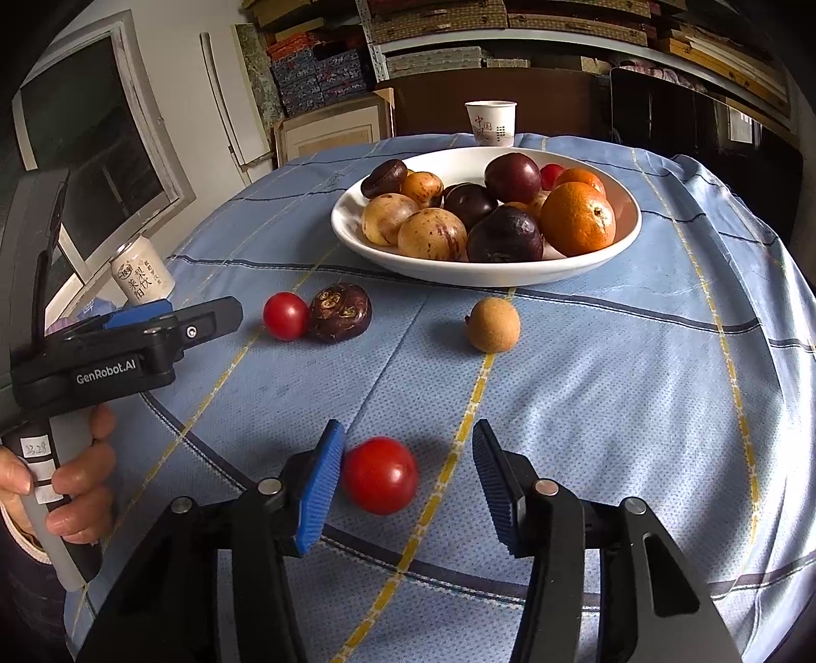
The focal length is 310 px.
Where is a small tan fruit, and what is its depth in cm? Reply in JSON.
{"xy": [491, 325], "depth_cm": 14.7}
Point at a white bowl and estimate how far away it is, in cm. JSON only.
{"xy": [463, 164], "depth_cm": 30.9}
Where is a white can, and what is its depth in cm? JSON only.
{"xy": [154, 284], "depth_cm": 27.1}
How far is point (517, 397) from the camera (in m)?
0.143
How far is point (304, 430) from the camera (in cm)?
15.2
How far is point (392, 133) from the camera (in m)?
1.063
